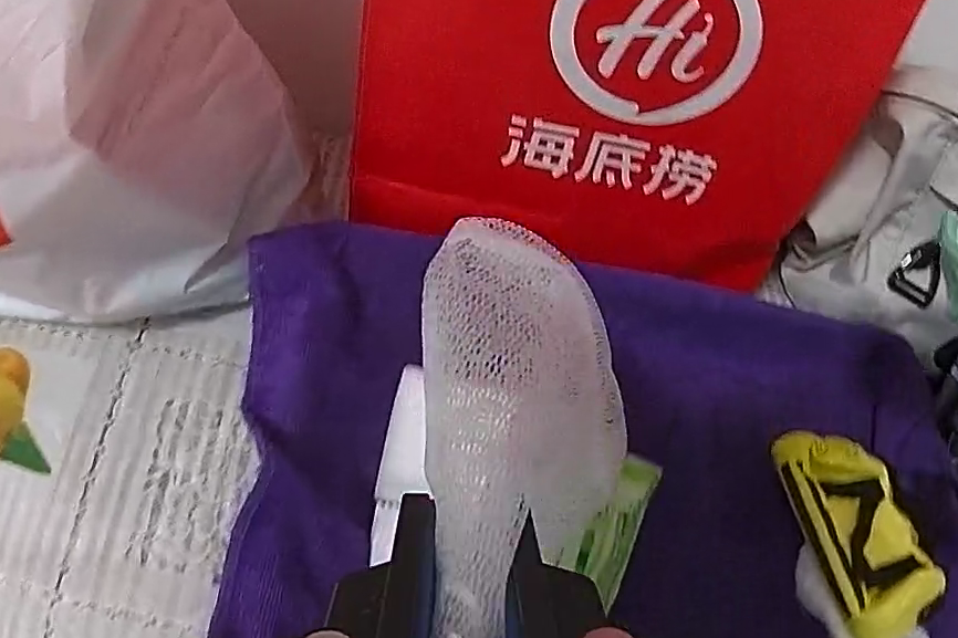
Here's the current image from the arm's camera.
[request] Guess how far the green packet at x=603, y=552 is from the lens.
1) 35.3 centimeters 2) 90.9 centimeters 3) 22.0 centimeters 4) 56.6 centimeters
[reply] 3
